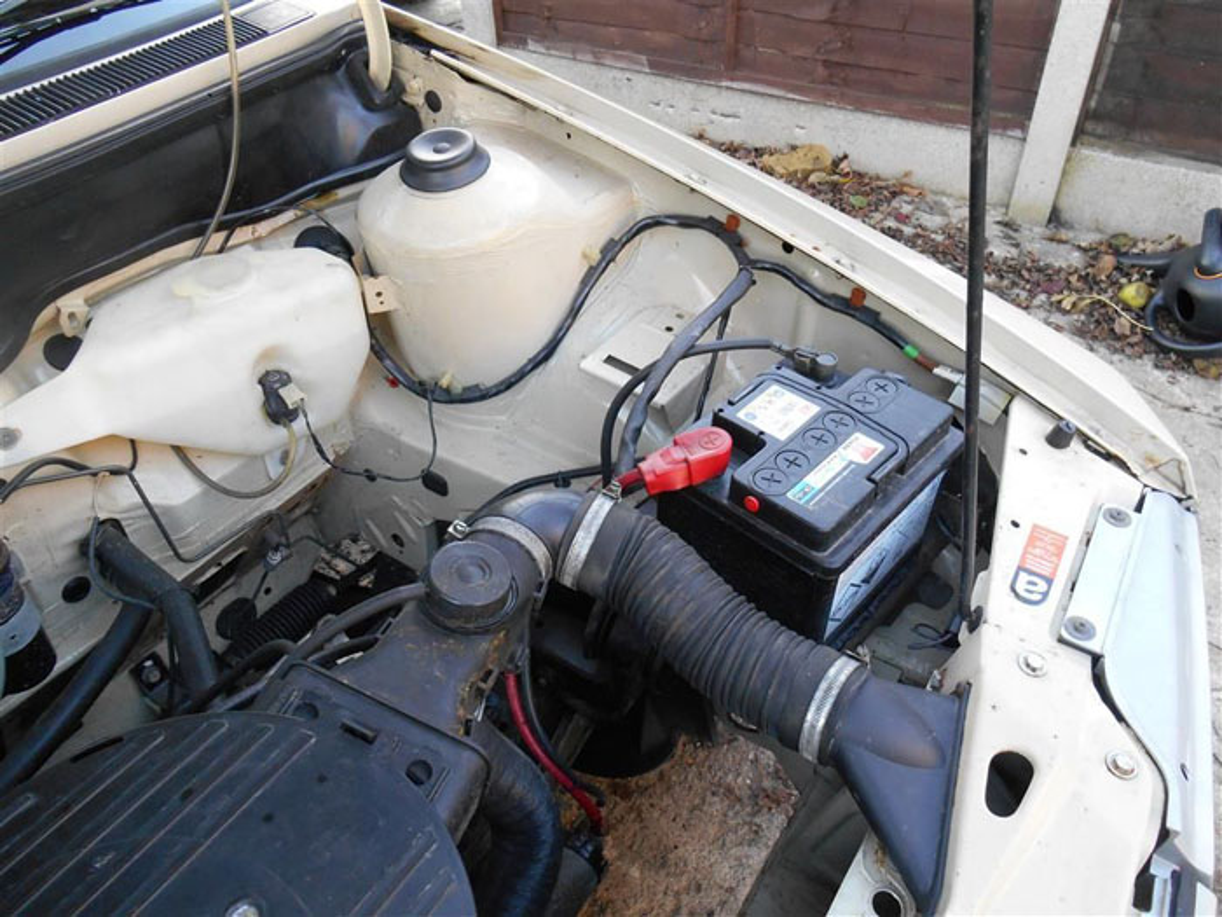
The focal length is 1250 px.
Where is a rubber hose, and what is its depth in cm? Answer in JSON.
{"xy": [706, 626], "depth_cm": 83.7}
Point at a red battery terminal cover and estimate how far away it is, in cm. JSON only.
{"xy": [683, 461], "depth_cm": 89.6}
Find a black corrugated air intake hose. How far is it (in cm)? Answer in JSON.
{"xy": [762, 668], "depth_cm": 82.0}
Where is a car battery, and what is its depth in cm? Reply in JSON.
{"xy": [819, 493], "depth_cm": 87.8}
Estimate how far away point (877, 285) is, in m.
1.105
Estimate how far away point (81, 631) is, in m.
1.063
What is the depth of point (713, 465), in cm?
90.3
